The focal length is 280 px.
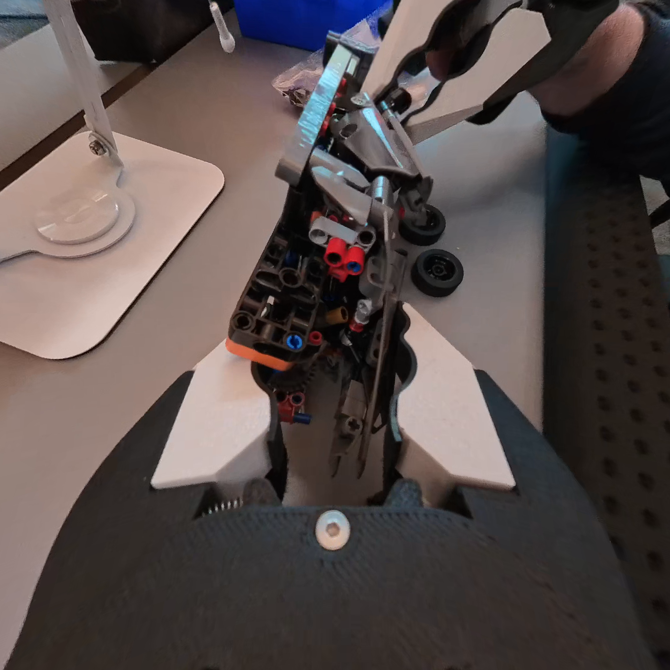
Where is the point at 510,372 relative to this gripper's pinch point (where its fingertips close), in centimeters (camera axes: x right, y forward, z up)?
(14.0, 7.3, -4.5)

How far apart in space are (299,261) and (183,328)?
0.521 ft

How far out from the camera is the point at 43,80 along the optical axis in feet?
1.076

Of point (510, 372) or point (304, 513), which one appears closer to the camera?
point (304, 513)

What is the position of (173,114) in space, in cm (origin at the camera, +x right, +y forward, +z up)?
(-18.5, 32.1, 25.2)

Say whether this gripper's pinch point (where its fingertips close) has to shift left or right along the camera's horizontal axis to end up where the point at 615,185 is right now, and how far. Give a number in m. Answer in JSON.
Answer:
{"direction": "right", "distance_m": 0.300}

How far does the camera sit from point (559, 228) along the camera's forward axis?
0.919 feet

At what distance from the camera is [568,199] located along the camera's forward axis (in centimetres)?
29.2

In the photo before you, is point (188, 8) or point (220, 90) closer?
point (220, 90)

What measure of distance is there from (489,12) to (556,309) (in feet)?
0.683

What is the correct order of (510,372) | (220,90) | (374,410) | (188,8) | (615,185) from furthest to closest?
1. (188,8)
2. (220,90)
3. (615,185)
4. (510,372)
5. (374,410)

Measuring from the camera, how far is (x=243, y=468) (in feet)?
0.216

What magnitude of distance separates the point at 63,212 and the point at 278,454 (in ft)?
0.990

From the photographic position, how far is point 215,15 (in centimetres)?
18.3

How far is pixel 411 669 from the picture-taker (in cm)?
3.6

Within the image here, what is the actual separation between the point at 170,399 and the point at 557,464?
0.325ft

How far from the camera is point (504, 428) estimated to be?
7.2 cm

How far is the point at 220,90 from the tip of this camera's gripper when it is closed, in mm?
377

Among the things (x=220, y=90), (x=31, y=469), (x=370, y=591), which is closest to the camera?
(x=370, y=591)

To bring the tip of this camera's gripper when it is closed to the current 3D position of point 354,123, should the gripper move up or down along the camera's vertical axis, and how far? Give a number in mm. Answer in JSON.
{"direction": "up", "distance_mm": 72}

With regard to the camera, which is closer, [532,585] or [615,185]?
[532,585]

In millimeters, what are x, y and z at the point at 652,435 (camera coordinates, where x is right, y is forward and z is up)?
(216, 191, -68)

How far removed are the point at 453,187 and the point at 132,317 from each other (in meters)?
0.337

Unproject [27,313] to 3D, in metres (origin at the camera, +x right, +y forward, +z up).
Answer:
(-0.228, 0.208, 0.016)

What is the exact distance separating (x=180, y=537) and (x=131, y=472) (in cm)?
2.3

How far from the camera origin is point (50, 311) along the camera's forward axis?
210 mm

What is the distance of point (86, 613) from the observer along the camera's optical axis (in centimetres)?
4.3
